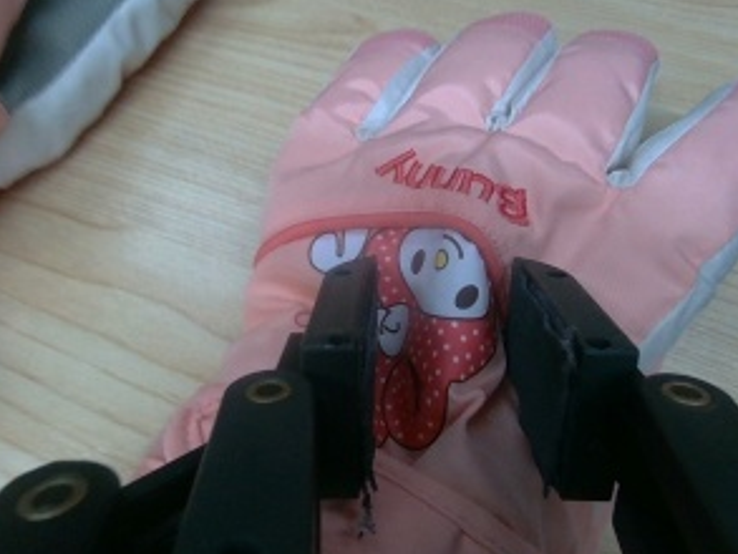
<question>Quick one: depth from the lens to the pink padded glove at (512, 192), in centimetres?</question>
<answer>12</answer>
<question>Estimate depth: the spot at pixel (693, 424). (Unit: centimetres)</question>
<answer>6</answer>
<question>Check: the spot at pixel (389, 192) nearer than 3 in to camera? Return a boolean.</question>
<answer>False</answer>
